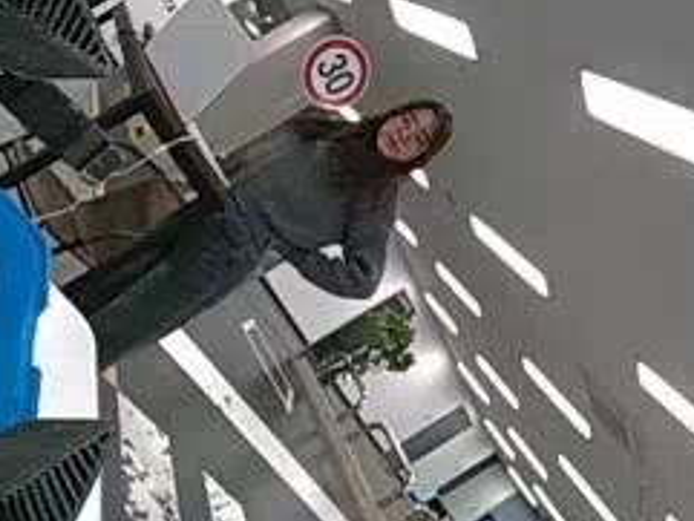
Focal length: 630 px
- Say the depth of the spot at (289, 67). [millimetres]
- Around 5906 millimetres.
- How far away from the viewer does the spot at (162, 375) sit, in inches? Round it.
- Around 138 inches.
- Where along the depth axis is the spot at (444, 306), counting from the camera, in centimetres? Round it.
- Around 727 centimetres.
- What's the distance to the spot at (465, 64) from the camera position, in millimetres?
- Around 4333 millimetres.
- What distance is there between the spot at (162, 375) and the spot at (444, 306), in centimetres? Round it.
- Around 434 centimetres.
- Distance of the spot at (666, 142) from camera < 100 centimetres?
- No.
